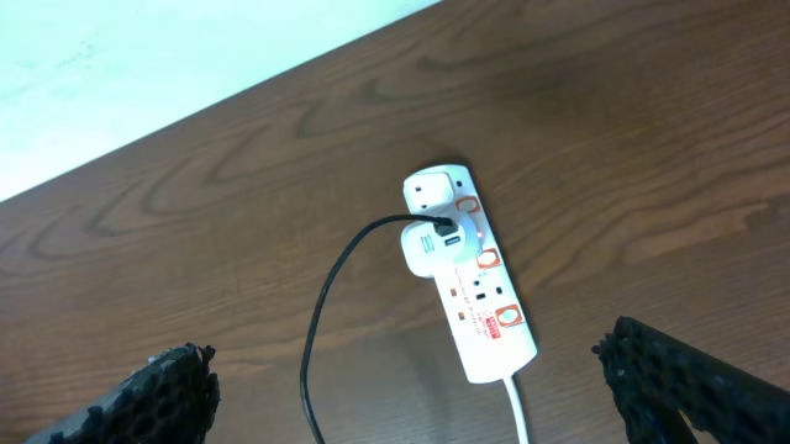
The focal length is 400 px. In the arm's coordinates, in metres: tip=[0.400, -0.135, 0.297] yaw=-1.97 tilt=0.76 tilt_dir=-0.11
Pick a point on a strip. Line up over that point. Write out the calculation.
Strip: at (475, 290)
Going straight down, the gripper lands at: (475, 347)
Error right in the image: about 0.002 m
Error up in the image: about 0.050 m
Image right, in the arm's axes = (cos(yaw), sin(yaw)) = (cos(-1.97), sin(-1.97)) = (-0.389, -0.921)
Image up, in the arm's axes = (-sin(yaw), cos(yaw)) = (0.921, -0.389)
Move = error right * image right + error up * image up = 0.002 * (-0.389, -0.921) + 0.050 * (0.921, -0.389) = (0.045, -0.021) m
New position = tip + move = (0.400, -0.135) + (0.045, -0.021) = (0.445, -0.156) m
Length of the move = sqrt(0.045^2 + (-0.021)^2) = 0.050 m
Already lined up (within 0.02 m)? 0.050 >= 0.02, so no
